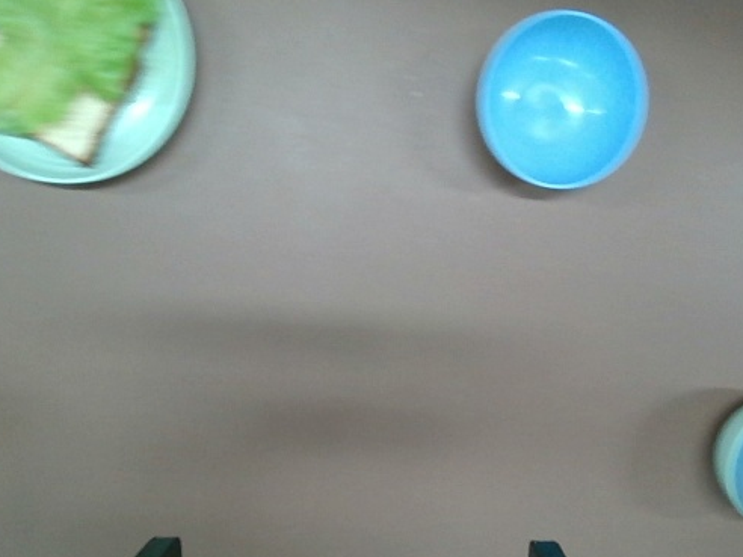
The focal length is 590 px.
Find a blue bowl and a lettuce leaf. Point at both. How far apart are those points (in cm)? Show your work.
Blue bowl: at (562, 88), depth ≈ 50.1 cm
Lettuce leaf: at (65, 23), depth ≈ 42.7 cm
Offset across the image ≈ 38.7 cm
Depth offset = 50.1 - 42.7 = 7.4 cm
Total distance = sqrt(offset across the image^2 + depth offset^2) = sqrt(38.7^2 + 7.4^2) = 39.4 cm
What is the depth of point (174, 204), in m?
0.491
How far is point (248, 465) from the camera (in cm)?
54.2
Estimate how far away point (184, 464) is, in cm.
53.6
